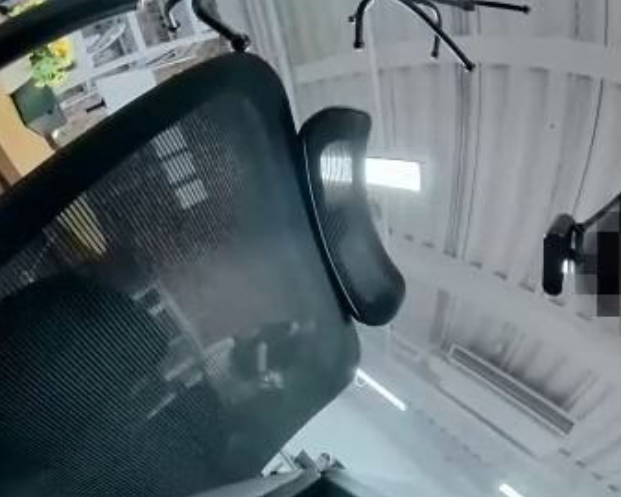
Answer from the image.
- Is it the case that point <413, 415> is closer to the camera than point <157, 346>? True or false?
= False.
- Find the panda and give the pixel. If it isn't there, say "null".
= null
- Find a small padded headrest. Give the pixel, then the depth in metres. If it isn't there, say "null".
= <354, 221>, 0.44 meters
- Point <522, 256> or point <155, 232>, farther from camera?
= point <522, 256>
